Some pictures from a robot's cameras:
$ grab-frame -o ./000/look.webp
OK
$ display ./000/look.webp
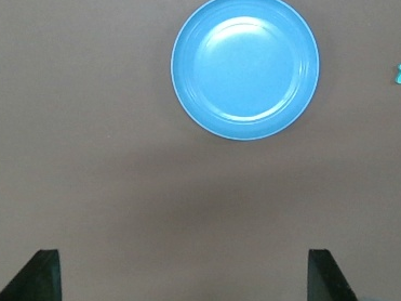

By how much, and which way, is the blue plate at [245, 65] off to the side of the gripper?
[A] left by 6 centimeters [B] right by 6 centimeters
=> [B]
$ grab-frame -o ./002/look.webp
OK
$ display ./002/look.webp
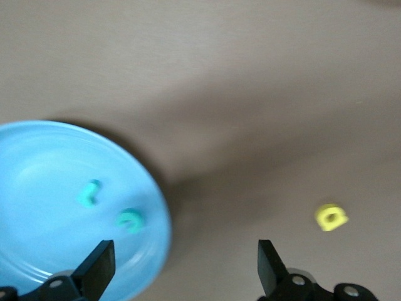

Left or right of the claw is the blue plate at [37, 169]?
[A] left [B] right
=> [A]
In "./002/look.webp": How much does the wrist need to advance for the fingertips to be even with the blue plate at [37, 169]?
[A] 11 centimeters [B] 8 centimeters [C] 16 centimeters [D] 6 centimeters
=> [D]
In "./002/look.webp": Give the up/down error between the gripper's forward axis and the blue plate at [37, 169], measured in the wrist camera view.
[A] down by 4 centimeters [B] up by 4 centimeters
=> [B]
